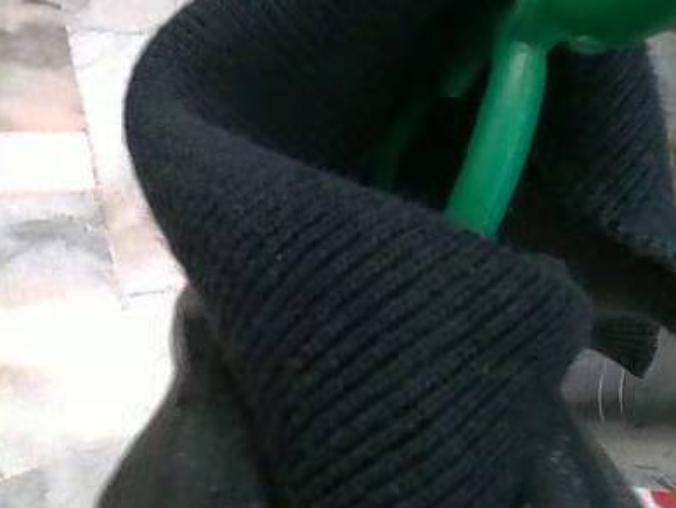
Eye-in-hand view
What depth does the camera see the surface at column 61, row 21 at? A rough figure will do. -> 1.13 m
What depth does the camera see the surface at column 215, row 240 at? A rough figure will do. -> 0.06 m
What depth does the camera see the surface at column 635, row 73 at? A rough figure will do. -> 0.07 m
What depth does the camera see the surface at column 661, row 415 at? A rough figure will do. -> 0.27 m
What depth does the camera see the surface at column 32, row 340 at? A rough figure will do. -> 0.85 m
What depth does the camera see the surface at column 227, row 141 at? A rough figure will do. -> 0.07 m
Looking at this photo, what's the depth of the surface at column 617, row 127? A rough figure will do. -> 0.07 m
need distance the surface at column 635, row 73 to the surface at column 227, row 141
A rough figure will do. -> 0.04 m
